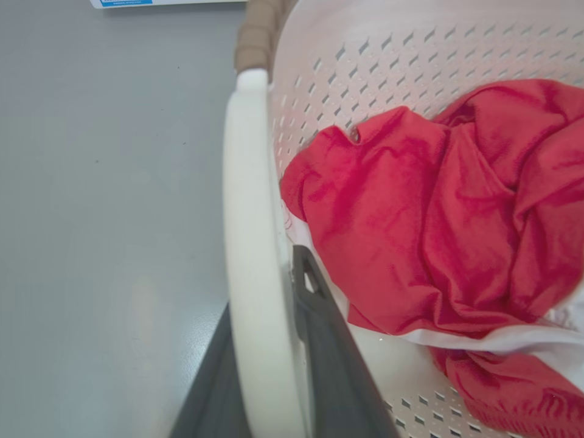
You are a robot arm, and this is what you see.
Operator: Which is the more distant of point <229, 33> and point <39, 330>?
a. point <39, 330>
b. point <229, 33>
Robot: b.
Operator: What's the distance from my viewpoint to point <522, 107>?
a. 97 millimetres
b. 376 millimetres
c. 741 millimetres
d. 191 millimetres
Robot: d.
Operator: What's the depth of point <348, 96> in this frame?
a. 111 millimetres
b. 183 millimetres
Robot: b.
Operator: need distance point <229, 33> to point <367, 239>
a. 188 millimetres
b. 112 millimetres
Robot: a.
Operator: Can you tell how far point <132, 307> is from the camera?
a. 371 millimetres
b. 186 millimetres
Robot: b.
